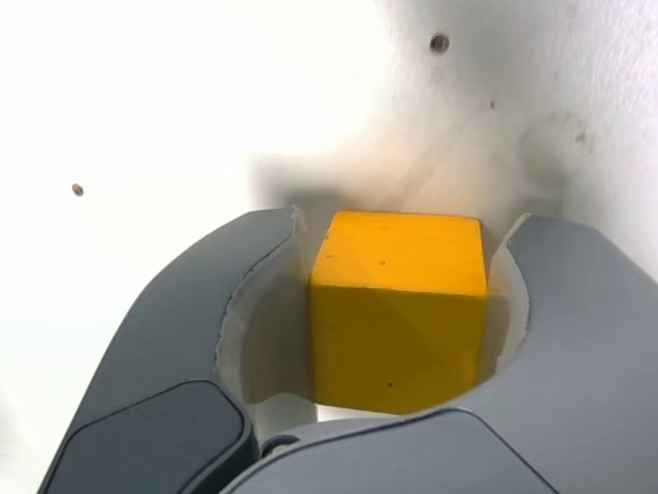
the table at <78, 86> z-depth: 153 millimetres
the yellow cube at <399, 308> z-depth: 115 millimetres
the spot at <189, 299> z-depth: 89 millimetres
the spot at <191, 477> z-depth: 62 millimetres
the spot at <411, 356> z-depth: 119 millimetres
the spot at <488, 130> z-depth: 136 millimetres
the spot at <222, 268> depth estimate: 96 millimetres
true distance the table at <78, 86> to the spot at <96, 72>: 9 millimetres
